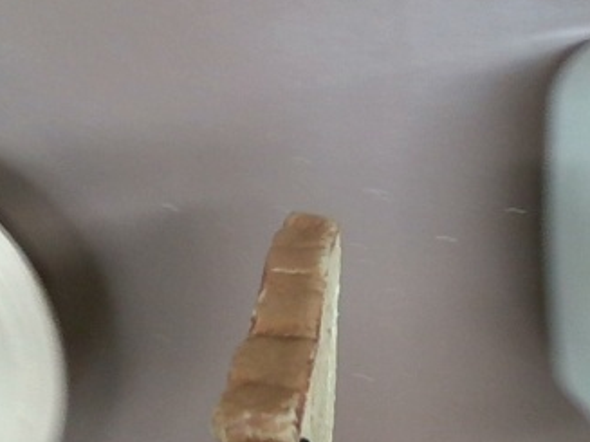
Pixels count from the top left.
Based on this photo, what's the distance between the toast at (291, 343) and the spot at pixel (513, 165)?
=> 31.4 cm
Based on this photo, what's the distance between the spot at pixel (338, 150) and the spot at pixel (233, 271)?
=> 10.4 cm
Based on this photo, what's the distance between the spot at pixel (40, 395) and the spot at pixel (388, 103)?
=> 28.9 cm
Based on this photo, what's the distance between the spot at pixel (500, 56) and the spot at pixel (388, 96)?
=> 7.5 cm
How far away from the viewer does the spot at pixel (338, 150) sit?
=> 44.5 cm
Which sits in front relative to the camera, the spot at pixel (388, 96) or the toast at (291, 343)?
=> the toast at (291, 343)
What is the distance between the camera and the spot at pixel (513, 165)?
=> 44.9 cm
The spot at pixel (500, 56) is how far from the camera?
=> 43.6 cm
